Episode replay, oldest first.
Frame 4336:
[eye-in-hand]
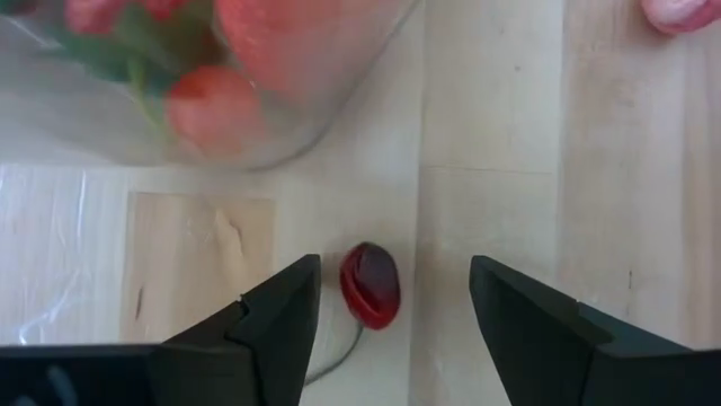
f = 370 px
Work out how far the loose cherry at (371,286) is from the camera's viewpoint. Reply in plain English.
Depth: 9.8 cm.
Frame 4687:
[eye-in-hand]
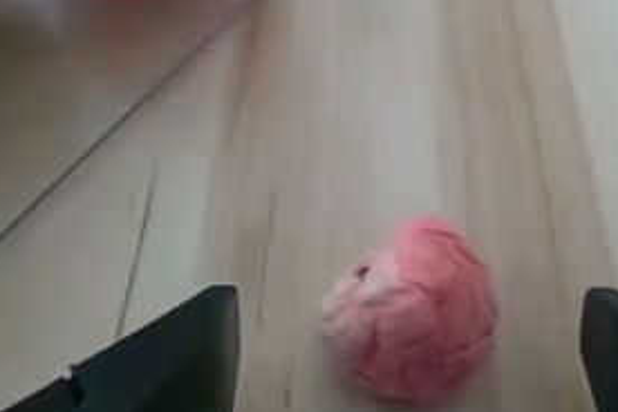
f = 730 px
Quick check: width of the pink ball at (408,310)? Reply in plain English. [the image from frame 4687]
Somewhere near 2.9 cm.
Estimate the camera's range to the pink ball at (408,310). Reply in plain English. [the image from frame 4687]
It's 11.0 cm away.
